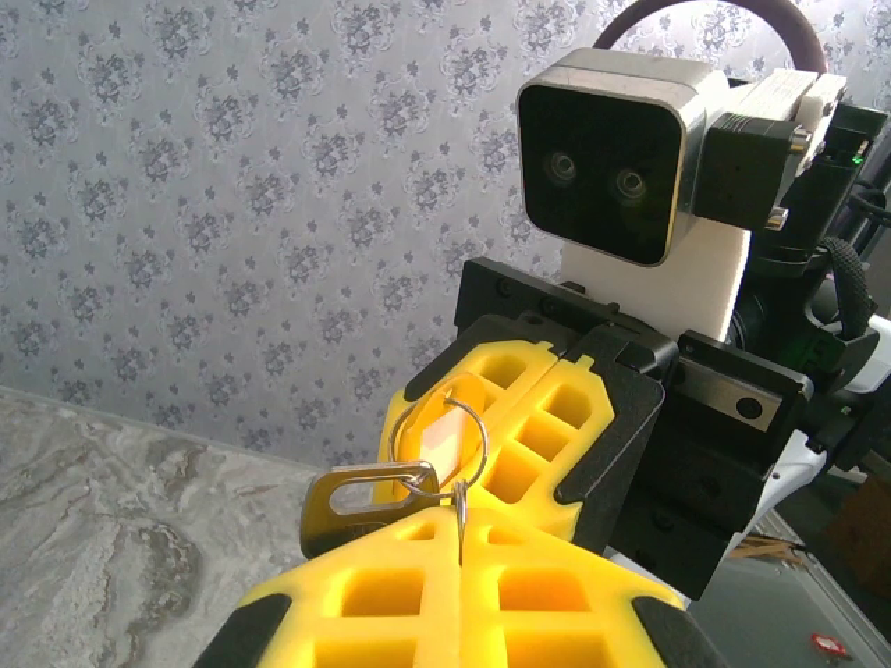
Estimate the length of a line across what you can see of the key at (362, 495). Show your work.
Real size ≈ 2.5 cm
Edge pixels: (300, 522), (431, 467)
Size in pixels = sqrt((431 - 300)^2 + (522 - 467)^2) = 142 px
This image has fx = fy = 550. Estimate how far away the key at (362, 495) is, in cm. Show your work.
Distance = focal length * real size / size in pixels = 550 * 2.5 / 142 = 9.7 cm
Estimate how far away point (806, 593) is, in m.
0.790
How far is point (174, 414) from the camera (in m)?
0.709
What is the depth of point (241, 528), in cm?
55.1
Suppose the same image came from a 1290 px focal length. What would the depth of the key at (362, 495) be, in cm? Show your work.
Distance = focal length * real size / size in pixels = 1290 * 2.5 / 142 = 22.7 cm
